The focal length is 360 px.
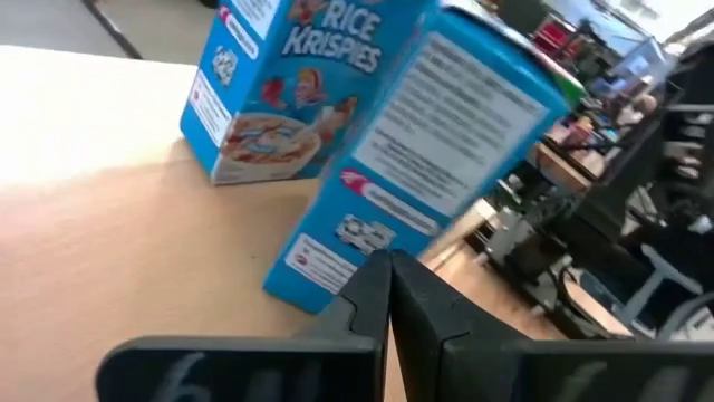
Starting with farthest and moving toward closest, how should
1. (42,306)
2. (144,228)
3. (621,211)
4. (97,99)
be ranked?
(621,211), (97,99), (144,228), (42,306)

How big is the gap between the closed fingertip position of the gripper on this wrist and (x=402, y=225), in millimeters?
20

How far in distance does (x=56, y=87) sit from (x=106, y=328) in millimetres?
129

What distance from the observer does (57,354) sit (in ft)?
0.33

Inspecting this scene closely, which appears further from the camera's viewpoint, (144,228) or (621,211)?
(621,211)

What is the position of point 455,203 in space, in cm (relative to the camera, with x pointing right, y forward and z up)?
(3.1, 11.7, 0.0)

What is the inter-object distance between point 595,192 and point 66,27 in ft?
7.57

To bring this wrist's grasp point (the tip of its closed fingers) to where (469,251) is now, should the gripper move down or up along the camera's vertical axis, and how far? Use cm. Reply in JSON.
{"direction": "down", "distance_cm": 5.6}

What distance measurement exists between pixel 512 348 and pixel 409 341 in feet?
0.14

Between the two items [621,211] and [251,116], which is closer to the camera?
[251,116]

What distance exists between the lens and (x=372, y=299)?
72mm

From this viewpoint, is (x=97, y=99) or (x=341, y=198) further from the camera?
(x=97, y=99)

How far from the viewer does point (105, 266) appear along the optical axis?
12.4 centimetres

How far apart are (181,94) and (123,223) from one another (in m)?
0.11

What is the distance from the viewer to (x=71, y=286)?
11.4 centimetres

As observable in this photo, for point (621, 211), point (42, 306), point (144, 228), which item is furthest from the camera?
point (621, 211)

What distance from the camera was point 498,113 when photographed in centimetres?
10.0

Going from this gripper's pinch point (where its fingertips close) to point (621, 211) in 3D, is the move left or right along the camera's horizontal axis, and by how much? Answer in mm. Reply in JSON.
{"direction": "right", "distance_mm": 330}

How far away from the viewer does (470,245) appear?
0.58 m

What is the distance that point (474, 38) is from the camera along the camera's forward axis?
9.2 cm

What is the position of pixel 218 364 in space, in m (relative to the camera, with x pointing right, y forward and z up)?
(-0.014, 0.035, -0.016)

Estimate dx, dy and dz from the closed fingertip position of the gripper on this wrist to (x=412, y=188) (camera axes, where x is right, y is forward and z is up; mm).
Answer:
(7, 7, 24)

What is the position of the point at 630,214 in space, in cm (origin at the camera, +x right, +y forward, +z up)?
(35.4, 46.6, -1.4)

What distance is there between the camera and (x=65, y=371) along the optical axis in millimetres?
99

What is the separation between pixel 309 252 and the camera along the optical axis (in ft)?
0.45

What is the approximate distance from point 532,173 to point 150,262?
1520 millimetres

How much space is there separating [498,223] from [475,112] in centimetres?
58.2
